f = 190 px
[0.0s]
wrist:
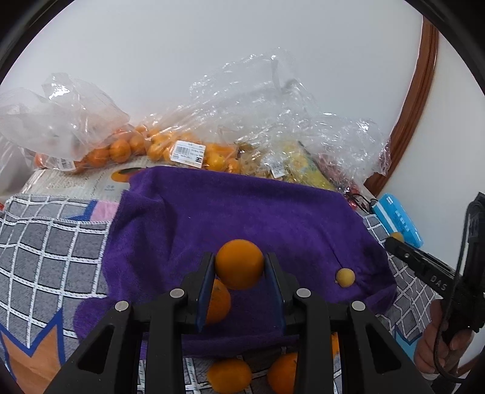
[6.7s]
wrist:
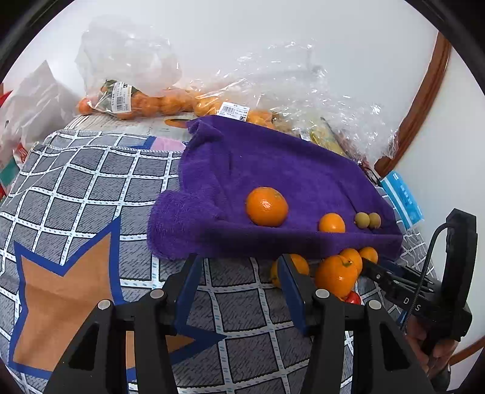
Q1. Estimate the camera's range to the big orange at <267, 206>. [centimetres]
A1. 16.8 centimetres.

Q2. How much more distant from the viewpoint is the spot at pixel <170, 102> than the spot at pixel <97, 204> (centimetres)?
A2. 14.7 centimetres.

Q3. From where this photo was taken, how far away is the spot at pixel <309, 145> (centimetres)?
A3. 31.5 centimetres.

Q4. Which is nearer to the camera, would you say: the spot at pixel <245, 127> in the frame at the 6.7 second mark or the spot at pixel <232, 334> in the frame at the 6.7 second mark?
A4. The spot at pixel <232, 334> in the frame at the 6.7 second mark.

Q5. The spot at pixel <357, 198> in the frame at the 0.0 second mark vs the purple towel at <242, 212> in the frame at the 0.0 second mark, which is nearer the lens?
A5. The purple towel at <242, 212> in the frame at the 0.0 second mark.

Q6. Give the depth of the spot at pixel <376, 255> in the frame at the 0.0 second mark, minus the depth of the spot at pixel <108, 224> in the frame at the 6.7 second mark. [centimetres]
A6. 9.0 centimetres.

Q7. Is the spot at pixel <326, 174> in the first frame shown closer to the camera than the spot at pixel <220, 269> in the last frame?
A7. No.

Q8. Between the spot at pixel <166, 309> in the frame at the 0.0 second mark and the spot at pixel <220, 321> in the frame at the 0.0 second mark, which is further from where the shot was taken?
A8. The spot at pixel <220, 321> in the frame at the 0.0 second mark.

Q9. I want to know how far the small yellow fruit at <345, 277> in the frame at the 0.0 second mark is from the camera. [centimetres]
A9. 19.5 centimetres.

